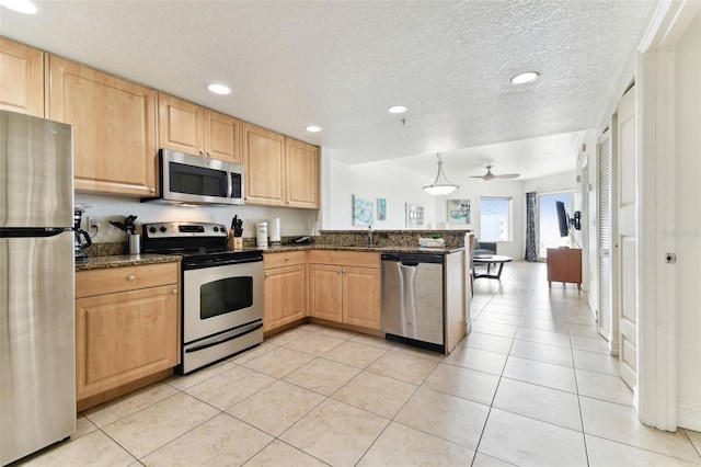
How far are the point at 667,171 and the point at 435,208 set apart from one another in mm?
7746

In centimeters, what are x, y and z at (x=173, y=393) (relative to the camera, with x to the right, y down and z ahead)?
(-119, 107, 208)

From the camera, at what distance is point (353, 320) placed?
3191 mm

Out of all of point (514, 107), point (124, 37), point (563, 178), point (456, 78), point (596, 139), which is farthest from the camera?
point (563, 178)

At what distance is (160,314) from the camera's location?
7.13 feet

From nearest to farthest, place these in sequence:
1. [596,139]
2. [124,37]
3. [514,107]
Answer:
1. [124,37]
2. [514,107]
3. [596,139]

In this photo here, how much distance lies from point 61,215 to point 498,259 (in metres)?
5.88

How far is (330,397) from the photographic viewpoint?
2006 millimetres

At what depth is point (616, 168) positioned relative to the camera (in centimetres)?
246

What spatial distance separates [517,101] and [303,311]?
2.94 meters

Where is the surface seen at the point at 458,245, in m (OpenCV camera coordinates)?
(1.08, 0.12, 3.10)

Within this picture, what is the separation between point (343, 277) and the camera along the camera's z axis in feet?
10.6

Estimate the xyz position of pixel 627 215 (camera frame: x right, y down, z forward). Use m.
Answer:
(1.86, -0.12, 2.08)

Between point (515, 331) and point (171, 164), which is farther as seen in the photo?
point (515, 331)

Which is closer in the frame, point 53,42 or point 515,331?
point 53,42

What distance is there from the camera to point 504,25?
5.57 feet

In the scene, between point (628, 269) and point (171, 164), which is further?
point (171, 164)

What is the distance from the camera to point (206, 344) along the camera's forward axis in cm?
243

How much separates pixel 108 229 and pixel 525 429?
3.17 metres

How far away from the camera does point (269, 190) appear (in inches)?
136

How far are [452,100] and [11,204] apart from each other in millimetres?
2939

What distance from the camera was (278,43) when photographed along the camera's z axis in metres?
1.85

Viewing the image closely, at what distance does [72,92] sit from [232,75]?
1019 mm
